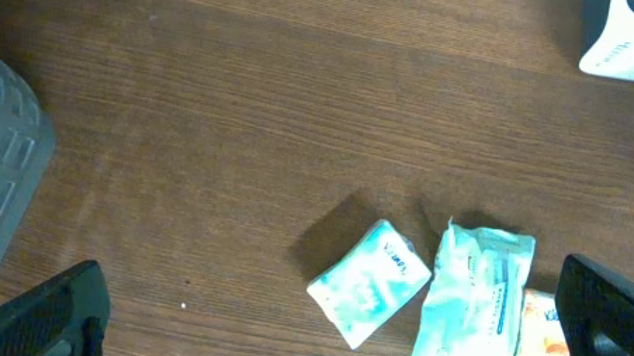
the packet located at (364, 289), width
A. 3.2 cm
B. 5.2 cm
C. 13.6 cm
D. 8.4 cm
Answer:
B. 5.2 cm
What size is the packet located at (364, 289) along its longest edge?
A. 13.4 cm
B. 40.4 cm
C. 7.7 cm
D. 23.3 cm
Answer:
C. 7.7 cm
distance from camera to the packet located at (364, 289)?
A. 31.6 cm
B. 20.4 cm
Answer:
A. 31.6 cm
